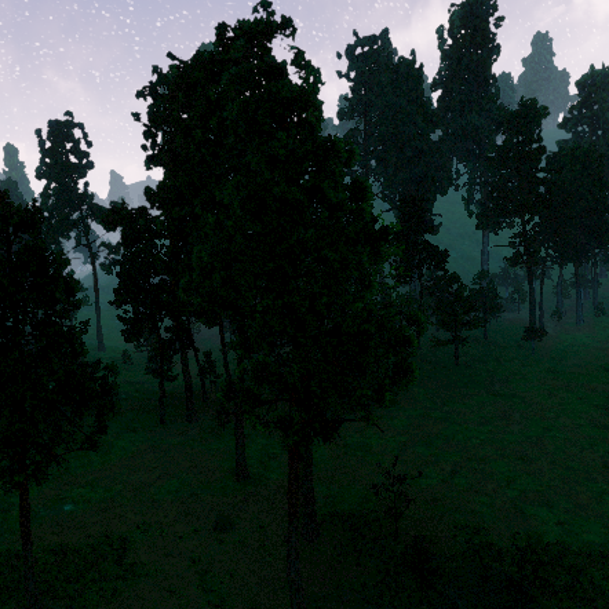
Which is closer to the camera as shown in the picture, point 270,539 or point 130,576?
point 130,576

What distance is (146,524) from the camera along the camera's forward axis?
33544mm

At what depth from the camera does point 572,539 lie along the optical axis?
32.9m

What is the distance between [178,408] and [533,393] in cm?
4561

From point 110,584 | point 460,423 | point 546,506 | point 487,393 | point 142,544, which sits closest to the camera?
point 110,584

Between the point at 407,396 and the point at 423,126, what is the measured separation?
4688cm

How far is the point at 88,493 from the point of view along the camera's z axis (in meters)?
36.7

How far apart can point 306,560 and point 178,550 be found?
30.2ft

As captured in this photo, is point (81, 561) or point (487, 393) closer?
point (81, 561)

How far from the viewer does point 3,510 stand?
3286cm

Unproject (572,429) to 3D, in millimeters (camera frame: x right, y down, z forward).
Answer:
(27521, 12960, 49766)

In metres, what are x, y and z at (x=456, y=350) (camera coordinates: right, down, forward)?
(21.90, 6.73, 68.08)

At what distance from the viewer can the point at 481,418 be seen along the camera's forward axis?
53.5m

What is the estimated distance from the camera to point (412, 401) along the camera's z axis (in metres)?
59.2

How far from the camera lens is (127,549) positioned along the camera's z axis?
1213 inches

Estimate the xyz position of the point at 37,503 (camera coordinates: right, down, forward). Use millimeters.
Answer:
(-22086, 16414, 34341)

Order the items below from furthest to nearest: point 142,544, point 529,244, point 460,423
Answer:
point 529,244
point 460,423
point 142,544

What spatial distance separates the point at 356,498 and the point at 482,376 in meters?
34.7

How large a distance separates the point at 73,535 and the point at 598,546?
3688 cm

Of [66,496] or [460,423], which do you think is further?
[460,423]

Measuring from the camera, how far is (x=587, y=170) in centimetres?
7725

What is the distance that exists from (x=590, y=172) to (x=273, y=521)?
7476 cm

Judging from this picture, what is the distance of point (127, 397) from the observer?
193ft
